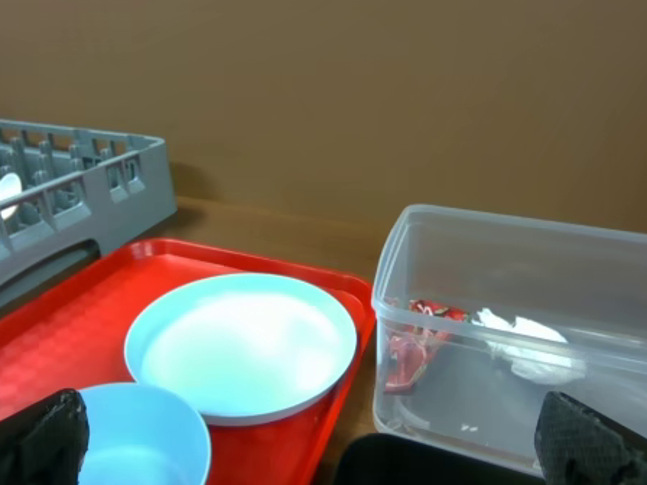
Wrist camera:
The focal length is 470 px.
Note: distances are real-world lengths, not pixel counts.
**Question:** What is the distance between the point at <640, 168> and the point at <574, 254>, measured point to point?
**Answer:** 8.0 inches

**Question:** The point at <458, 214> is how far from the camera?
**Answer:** 16.1 inches

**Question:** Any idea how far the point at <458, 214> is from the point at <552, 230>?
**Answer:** 3.0 inches

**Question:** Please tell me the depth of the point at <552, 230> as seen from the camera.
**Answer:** 15.5 inches

